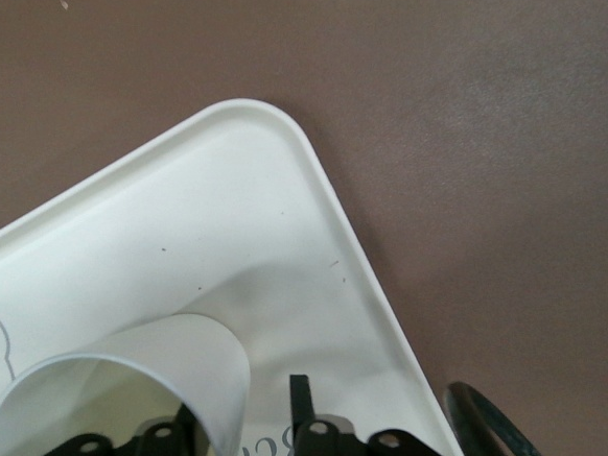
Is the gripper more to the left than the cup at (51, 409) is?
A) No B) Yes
A

